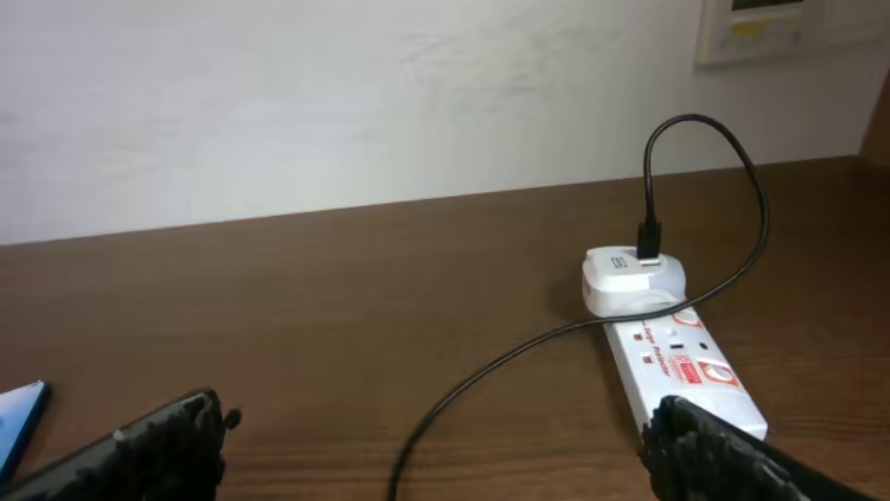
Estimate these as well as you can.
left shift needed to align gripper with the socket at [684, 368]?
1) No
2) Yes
1) No

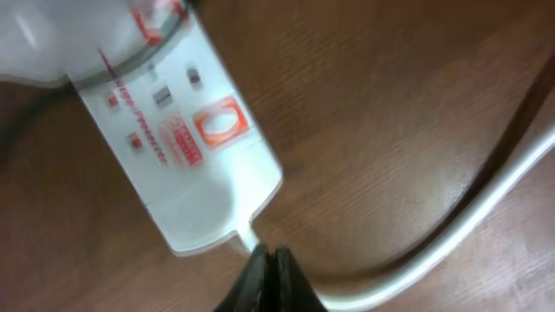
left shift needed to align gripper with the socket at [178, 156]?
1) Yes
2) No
1) Yes

